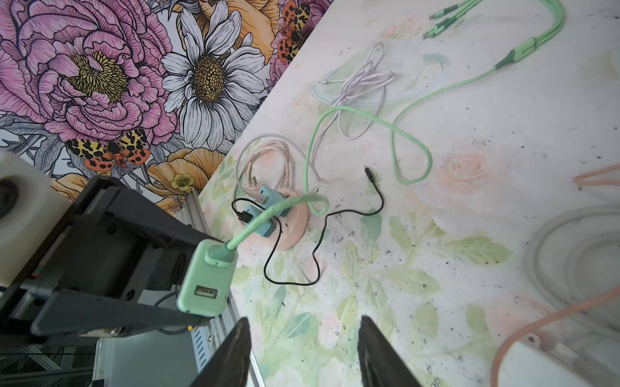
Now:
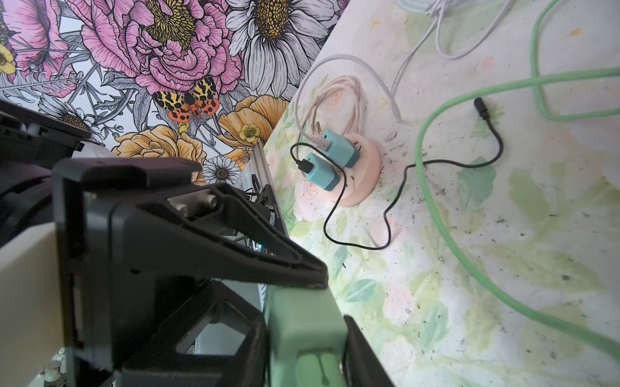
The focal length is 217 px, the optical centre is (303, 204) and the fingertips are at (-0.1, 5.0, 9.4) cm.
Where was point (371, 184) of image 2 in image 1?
[302, 230]
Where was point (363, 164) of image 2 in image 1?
[295, 213]
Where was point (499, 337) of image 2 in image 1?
[396, 337]
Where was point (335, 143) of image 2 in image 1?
[271, 197]
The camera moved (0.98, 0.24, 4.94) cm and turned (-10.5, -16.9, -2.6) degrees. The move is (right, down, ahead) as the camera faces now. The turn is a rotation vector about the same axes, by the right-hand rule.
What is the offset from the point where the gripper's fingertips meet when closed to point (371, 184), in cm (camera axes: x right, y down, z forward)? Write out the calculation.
Match in image 1: (302, 230)
Lens distortion: small
Corrected for the turn = (302, 230) rotated by (10.5, 16.9, 2.6) degrees = (368, 191)
Shift in y = 191 - 184 = 7 px, too small to triangulate
Depth ≈ 29.8 cm
Right of the camera ≈ 9.3 cm
Down from the camera ≈ -2.5 cm
From the fingertips = (right, down, depth) - fingertips = (9.3, -2.5, 29.8) - (-0.1, 5.0, 9.4) = (9.4, -7.5, 20.4) cm
Between the fingers? no
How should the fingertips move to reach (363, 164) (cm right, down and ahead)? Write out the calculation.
Match in image 1: (295, 213)
Lens distortion: small, but non-square pixels can throw off triangulation
Depth ≈ 29.0 cm
Right of the camera ≈ 8.0 cm
Down from the camera ≈ -4.9 cm
From the fingertips = (right, down, depth) - fingertips = (8.0, -4.9, 29.0) - (-0.1, 5.0, 9.4) = (8.1, -9.9, 19.6) cm
Between the fingers? no
